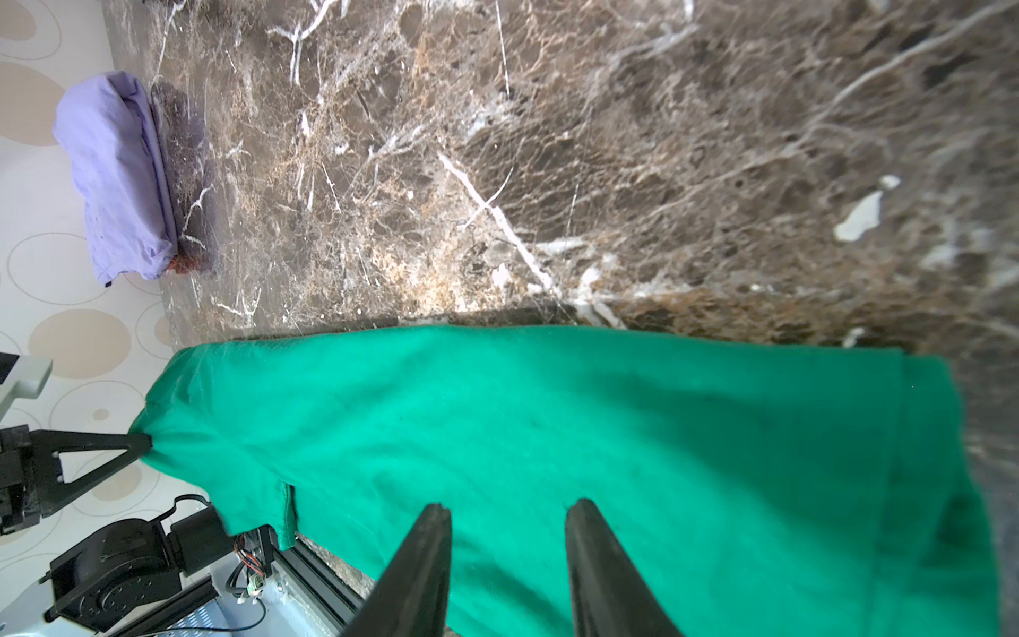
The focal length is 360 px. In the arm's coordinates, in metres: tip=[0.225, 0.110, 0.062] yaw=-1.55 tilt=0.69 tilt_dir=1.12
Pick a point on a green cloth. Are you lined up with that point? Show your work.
Green cloth: at (769, 470)
Spot straight below the gripper: (588, 442)
Offset right in the picture: about 0.054 m
Offset up in the picture: about 0.009 m, ignoring height (the point only appears below the landing spot because of the viewpoint)
Picture right, in the arm's axes = (cos(yaw), sin(yaw)) = (cos(-1.55), sin(-1.55)) = (0.021, -1.000)
Picture up, in the arm's axes = (-sin(yaw), cos(yaw)) = (1.000, 0.021)
Move = offset right * picture right + offset up * picture up = 0.054 * (0.021, -1.000) + 0.009 * (1.000, 0.021) = (0.010, -0.054) m
New position = tip + move = (0.225, 0.110) + (0.010, -0.054) = (0.235, 0.056) m
Distance to move = sqrt(0.010^2 + (-0.054)^2) = 0.055 m
Lined up (within 0.02 m)? 0.055 >= 0.02, so no
